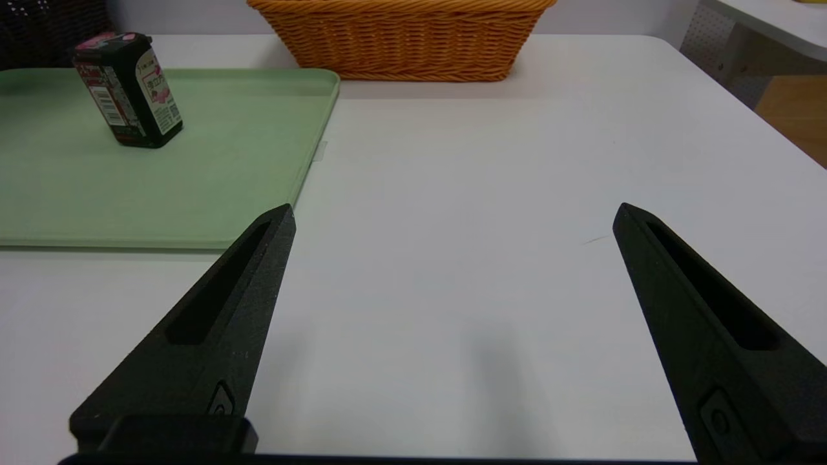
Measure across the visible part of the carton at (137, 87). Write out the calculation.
Actual size: about 5.5 cm
Edges: (97, 105), (164, 76)
Size in pixels = sqrt((164 - 97)^2 + (105 - 76)^2) = 73 px
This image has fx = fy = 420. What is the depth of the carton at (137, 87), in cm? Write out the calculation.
Distance = focal length * actual size / size in pixels = 420 * 5.5 / 73 = 31.6 cm
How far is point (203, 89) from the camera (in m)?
0.437
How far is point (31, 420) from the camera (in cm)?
18.4
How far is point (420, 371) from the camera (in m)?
0.202
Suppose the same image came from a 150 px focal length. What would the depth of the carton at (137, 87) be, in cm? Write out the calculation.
Distance = focal length * actual size / size in pixels = 150 * 5.5 / 73 = 11.3 cm
